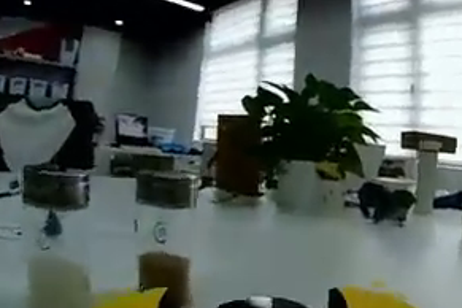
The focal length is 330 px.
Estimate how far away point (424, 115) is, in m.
2.174
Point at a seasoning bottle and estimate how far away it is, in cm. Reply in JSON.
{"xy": [165, 194], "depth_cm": 26.0}
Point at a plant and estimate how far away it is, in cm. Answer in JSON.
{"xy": [316, 124], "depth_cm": 86.8}
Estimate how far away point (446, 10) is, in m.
2.031
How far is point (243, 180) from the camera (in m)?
1.059
